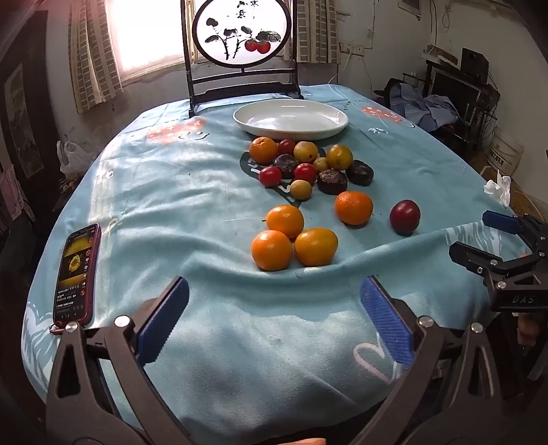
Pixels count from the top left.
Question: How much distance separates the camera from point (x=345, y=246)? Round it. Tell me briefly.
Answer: Close to 21 cm.

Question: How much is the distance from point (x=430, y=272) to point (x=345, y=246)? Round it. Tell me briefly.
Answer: Approximately 10 cm.

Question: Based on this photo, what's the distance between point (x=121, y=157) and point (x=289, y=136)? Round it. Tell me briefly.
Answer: Roughly 37 cm.

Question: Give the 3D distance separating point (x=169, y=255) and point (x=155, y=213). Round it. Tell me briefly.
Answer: 8 cm or so.

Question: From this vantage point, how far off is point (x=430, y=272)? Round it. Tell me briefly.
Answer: Looks like 17 cm.

